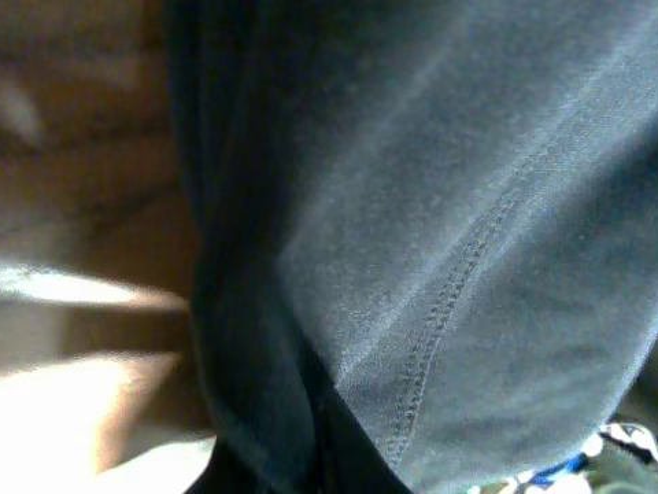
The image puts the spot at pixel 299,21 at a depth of 6.2 centimeters.
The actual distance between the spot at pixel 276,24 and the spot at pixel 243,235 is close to 3.3 centimeters.
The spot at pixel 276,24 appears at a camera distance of 6.1 centimeters.
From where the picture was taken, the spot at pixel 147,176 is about 6.5 centimeters away.
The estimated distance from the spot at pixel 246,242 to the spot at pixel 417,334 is 6.2 centimeters.
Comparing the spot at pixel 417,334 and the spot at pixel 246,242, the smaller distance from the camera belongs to the spot at pixel 246,242.
